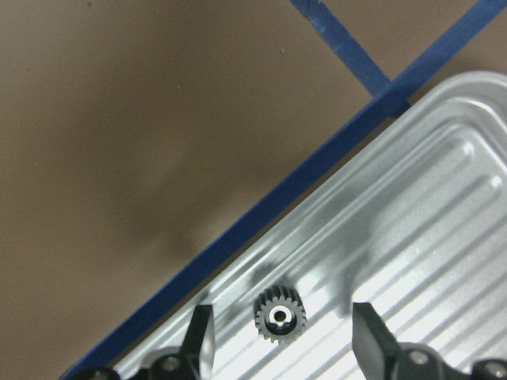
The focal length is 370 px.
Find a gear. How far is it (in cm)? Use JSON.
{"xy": [279, 310], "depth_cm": 15.3}
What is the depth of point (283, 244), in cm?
16.2
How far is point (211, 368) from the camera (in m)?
0.106
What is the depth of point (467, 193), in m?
0.160
